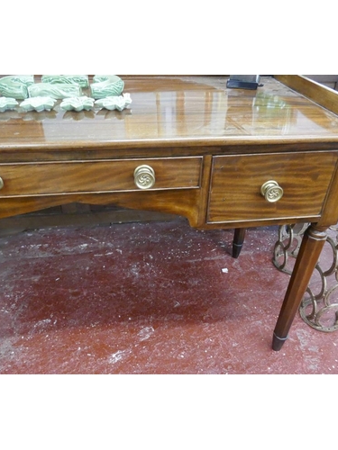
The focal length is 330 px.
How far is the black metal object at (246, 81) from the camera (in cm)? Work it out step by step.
Edges: (226, 84), (263, 84)
Actual size ≈ 11.1 cm
Size in pixels = 263 − 226 = 37 px
Depth = focal length × actual size / size in pixels = 330 × 11.1 / 37 = 99.0 cm
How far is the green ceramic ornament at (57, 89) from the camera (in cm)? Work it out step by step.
Edges: (27, 90), (82, 91)
Actual size ≈ 13.4 cm
Size in pixels = √((82 − 27)² + (91 − 90)²) = 55 px
Depth = focal length × actual size / size in pixels = 330 × 13.4 / 55 = 80.4 cm
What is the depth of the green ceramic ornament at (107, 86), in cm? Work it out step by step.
Edges: (90, 87), (124, 87)
Actual size ≈ 8.7 cm
Size in pixels = 124 − 90 = 34 px
Depth = focal length × actual size / size in pixels = 330 × 8.7 / 34 = 84.4 cm
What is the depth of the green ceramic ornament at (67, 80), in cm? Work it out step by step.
Edges: (41, 79), (88, 81)
Actual size ≈ 13.0 cm
Size in pixels = √((88 − 41)² + (81 − 79)²) = 47 px
Depth = focal length × actual size / size in pixels = 330 × 13.0 / 47 = 91.3 cm
